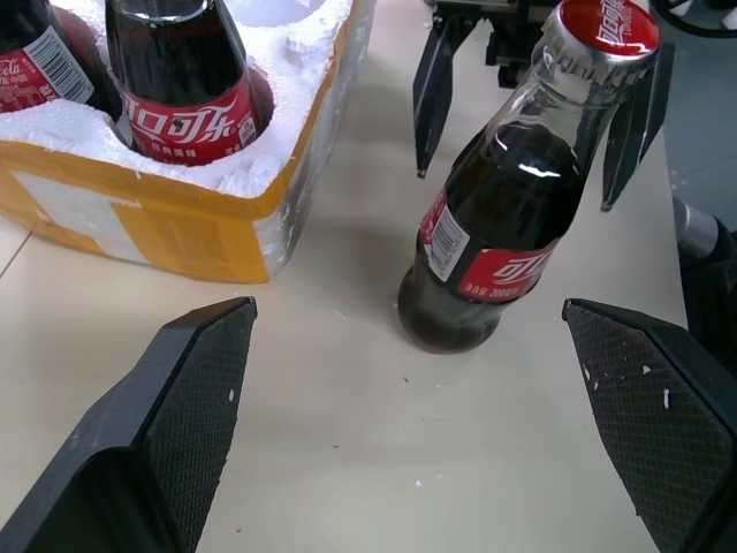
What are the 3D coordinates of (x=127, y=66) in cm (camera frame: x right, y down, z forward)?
(-8.0, -7.0, 14.9)

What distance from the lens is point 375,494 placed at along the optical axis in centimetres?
21.1

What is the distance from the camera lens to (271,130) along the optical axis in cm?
18.3

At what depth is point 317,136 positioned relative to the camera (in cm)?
21.9

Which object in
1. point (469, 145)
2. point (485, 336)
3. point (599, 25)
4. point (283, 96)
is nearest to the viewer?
point (599, 25)

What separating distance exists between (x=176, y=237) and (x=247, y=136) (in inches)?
2.18

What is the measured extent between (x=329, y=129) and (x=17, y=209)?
0.159 meters

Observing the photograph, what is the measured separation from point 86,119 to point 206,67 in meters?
0.057

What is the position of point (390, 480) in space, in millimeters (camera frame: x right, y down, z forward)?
(10, 96, 214)

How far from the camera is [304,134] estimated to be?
0.192 metres

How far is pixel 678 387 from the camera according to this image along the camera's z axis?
6.6 cm

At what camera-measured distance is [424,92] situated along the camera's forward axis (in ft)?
0.626

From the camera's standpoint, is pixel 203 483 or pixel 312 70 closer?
pixel 203 483

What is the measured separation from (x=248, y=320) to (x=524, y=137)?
0.099 m

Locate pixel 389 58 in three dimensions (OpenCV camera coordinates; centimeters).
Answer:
(1.5, -16.6, 34.2)

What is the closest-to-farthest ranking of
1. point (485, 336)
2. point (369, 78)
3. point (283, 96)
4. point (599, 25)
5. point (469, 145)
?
1. point (599, 25)
2. point (469, 145)
3. point (283, 96)
4. point (485, 336)
5. point (369, 78)

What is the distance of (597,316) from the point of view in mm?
91

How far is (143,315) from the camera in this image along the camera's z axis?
238mm

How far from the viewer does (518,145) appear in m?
0.140

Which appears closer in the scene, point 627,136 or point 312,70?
point 627,136

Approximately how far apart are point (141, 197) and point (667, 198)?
0.327m

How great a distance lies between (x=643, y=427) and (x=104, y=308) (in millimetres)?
248

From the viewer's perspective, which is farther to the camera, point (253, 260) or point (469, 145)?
point (253, 260)
